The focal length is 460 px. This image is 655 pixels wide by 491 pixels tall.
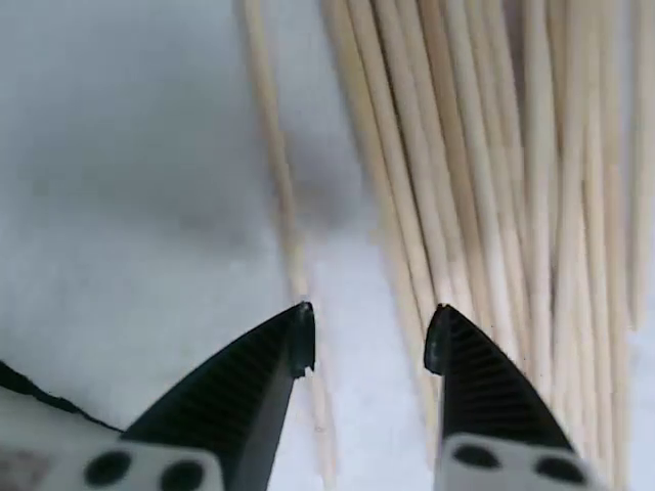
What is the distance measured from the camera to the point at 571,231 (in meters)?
0.154

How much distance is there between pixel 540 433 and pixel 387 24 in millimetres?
107

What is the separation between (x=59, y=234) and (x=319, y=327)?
86 millimetres

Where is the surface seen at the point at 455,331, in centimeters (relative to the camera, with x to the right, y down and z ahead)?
(3.2, 2.2, 11.1)

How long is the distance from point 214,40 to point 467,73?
72 mm

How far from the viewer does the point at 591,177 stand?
151 mm

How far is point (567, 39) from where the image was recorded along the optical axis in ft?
0.448

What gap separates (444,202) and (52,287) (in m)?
0.125

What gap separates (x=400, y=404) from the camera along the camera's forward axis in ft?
0.565

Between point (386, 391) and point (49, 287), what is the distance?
11.7 centimetres

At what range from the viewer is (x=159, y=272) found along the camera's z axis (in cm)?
14.6

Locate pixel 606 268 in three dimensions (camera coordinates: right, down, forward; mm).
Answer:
(99, 10, 162)

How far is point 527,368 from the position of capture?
0.169 meters

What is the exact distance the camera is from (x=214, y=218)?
0.142 m

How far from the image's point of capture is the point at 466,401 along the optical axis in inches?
3.47

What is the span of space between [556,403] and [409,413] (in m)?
0.055

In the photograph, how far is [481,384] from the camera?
9.3 cm

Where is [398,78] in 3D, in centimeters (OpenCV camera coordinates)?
(2.2, -4.6, 13.5)
